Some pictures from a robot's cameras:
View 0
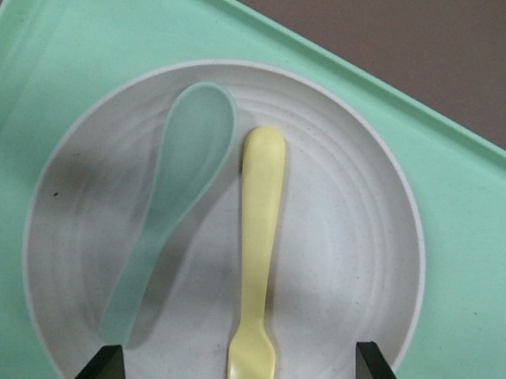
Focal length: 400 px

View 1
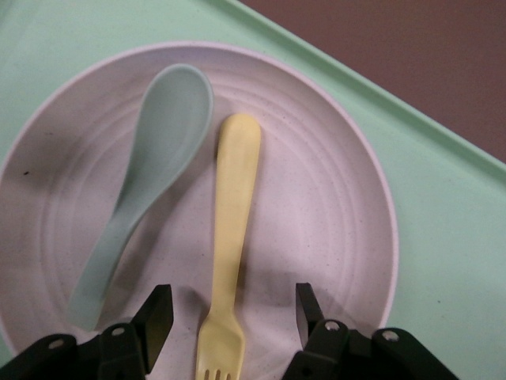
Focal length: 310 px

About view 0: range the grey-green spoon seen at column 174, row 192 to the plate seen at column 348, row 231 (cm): 9
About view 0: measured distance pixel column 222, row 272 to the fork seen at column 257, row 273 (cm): 2
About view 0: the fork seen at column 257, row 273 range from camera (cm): 21
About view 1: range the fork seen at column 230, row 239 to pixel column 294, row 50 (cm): 11
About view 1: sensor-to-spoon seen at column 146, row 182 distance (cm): 15
